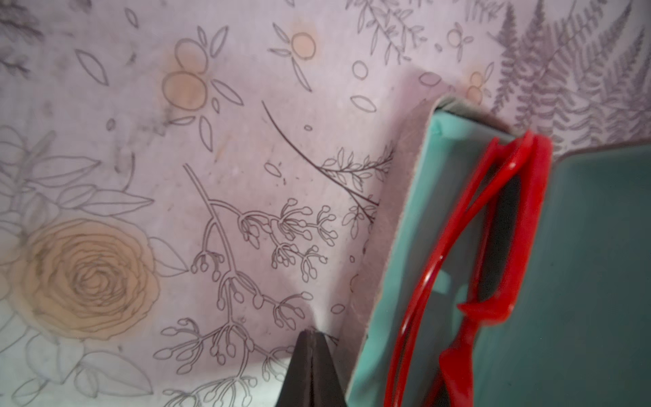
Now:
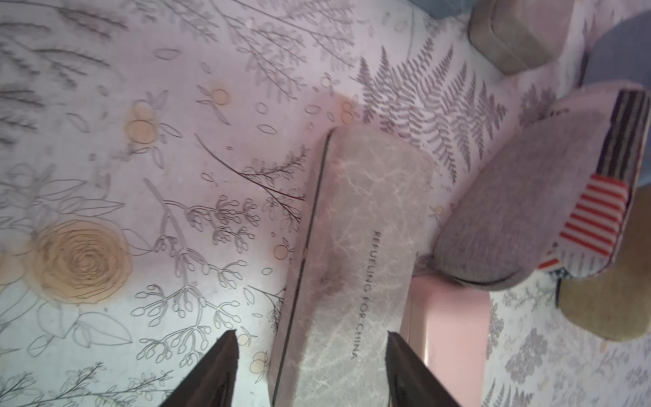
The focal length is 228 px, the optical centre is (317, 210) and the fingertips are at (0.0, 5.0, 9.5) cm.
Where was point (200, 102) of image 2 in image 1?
[274, 51]
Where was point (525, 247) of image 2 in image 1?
out of view
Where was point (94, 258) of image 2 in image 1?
[108, 276]
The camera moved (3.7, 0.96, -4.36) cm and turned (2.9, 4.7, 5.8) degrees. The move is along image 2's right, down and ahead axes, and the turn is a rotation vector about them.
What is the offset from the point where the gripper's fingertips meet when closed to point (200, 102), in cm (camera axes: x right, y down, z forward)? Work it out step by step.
In image 1: (274, 51)
Lens distortion: small
Without the rotation = (274, 51) rotated by (-2.9, -4.7, -5.8) degrees = (241, 70)
Disparity in x = 241 - 200 = 41 px
Pixels from centre = 241 - 317 = -76 px
Depth = (focal length * move right - pixels from centre * move ahead) / disparity = (228 * 3.7 - (-76) * (-4.36)) / 41 = (843.6 - 331.36) / 41 = 512.24 / 41 = 12.5 cm
Right of the camera ~ -6.4 cm
Down from the camera ~ -5.6 cm
From the fingertips = (right, down, depth) - fingertips = (-6.4, -5.6, 12.5) - (0.0, 5.0, 9.5) = (-6.4, -10.6, 3.0) cm
Between the fingers? no
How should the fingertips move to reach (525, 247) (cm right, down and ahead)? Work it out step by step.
In image 1: out of view, so can't triangulate
Depth ~ 13.8 cm
Right of the camera ~ 12.7 cm
Down from the camera ~ 2.1 cm
From the fingertips = (right, down, depth) - fingertips = (12.7, 2.1, 13.8) - (0.0, 5.0, 9.5) = (12.7, -2.9, 4.3) cm
Between the fingers? no
